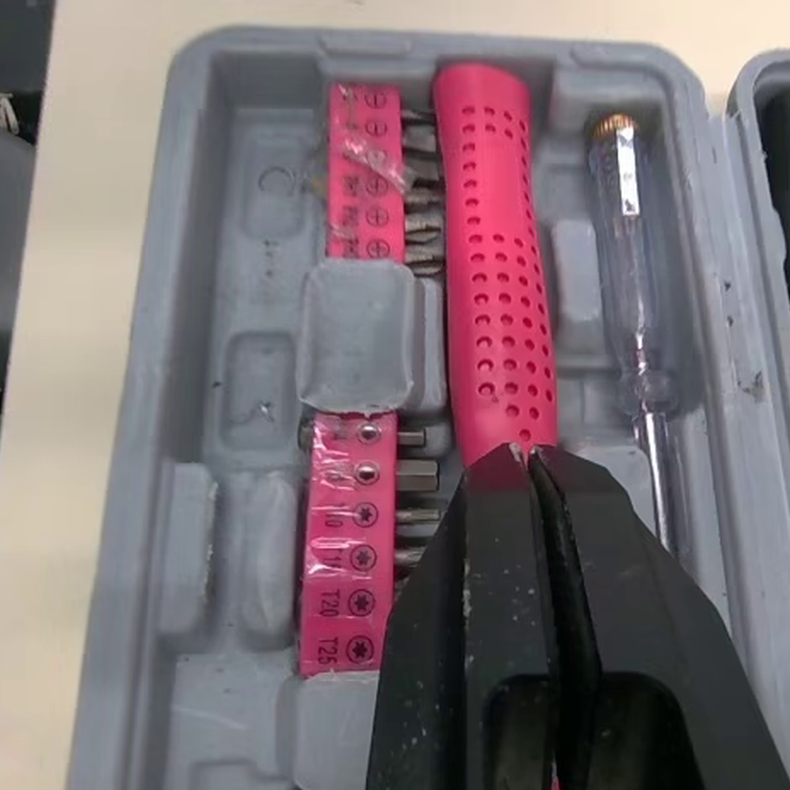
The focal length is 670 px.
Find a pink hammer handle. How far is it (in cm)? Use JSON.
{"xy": [501, 290], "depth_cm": 13.4}
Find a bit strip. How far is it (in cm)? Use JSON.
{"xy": [358, 205], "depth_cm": 14.3}
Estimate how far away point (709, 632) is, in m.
0.06
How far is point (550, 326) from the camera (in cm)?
14.2
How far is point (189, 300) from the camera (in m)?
0.14
